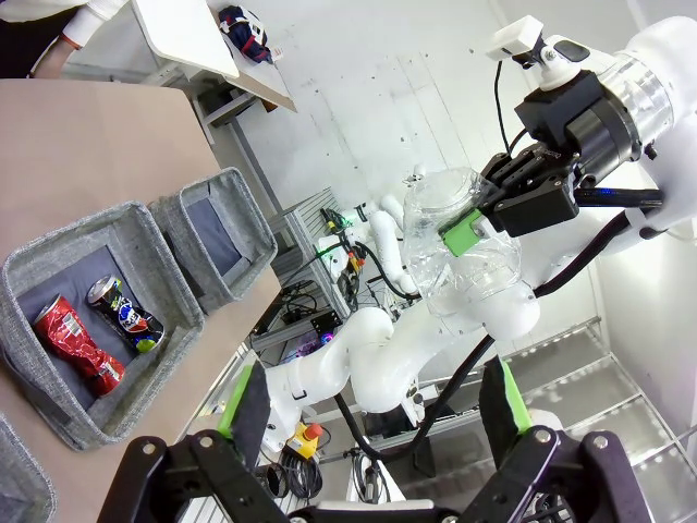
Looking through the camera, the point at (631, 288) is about 2.8 m away.
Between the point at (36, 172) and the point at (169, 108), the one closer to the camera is the point at (36, 172).
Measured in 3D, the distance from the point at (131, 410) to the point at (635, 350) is 3.9 m.
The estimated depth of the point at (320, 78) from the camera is 3.2 m.
